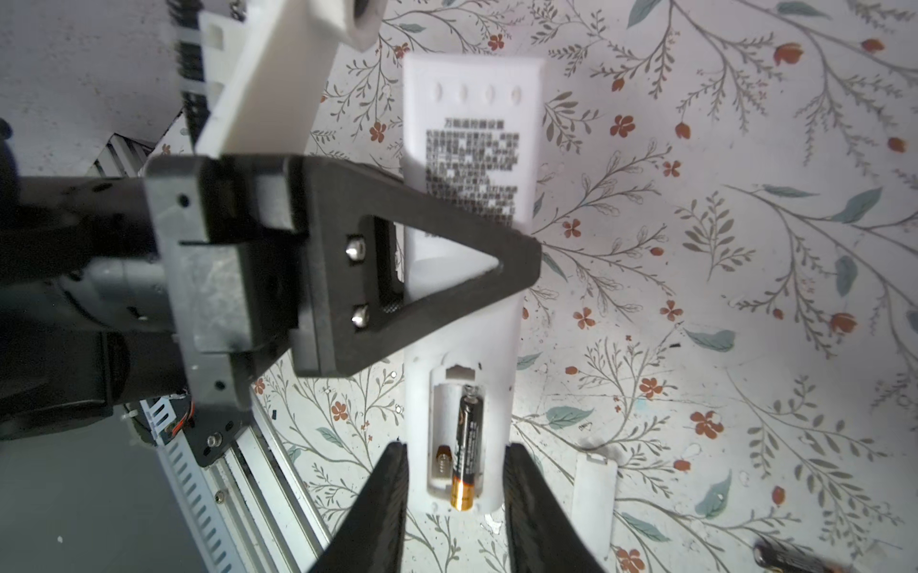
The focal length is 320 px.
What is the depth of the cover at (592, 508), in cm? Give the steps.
Actual size ≈ 2.6 cm
Edges: (571, 506), (613, 510)
Size in pixels = √((613 − 571)² + (510 − 506)²) = 42 px
Distance = focal length × actual size / size in pixels = 320 × 2.6 / 42 = 19.8 cm
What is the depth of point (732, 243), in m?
0.21
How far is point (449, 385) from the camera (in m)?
0.14
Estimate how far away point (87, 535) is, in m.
0.35
